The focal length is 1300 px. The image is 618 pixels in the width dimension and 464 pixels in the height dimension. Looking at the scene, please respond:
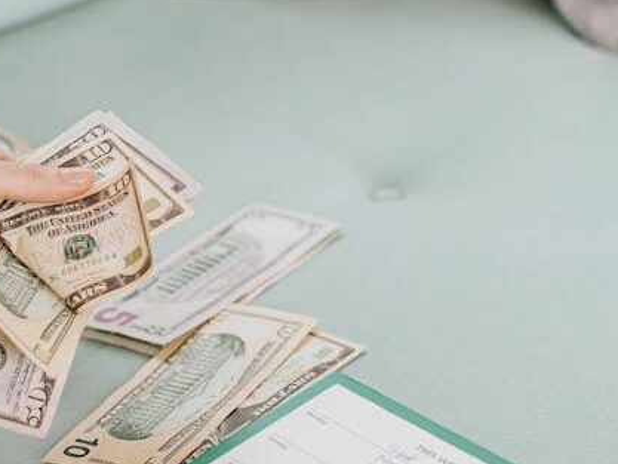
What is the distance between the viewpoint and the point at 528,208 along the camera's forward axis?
1.31 meters

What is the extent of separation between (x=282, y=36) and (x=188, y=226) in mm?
455

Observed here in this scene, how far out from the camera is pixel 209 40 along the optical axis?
1.68 m

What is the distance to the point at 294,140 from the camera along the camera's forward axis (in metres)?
1.46

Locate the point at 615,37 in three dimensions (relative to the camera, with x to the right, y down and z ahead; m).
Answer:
(0.37, -0.24, 1.62)

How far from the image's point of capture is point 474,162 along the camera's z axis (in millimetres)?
1396

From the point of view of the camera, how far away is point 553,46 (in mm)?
1632

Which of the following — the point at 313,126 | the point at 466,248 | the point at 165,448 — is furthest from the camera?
the point at 313,126

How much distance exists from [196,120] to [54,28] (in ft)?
1.14

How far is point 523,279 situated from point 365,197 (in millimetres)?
218

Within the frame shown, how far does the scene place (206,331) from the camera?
1.16m

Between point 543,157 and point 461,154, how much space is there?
85 mm

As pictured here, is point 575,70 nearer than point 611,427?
No

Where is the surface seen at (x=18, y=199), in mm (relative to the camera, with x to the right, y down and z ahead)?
(-232, -26, 1027)

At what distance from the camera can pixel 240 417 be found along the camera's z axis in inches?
41.4

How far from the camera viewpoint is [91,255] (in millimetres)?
1066

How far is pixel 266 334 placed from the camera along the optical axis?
3.75 feet

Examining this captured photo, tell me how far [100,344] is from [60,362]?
0.51ft

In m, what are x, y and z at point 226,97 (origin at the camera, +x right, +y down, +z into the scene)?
(-0.10, -0.16, 1.55)

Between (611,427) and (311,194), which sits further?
(311,194)

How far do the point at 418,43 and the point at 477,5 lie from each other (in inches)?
5.6

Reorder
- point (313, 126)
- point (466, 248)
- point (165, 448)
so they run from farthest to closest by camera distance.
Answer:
point (313, 126)
point (466, 248)
point (165, 448)

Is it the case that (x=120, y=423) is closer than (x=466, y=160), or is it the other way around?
(x=120, y=423)
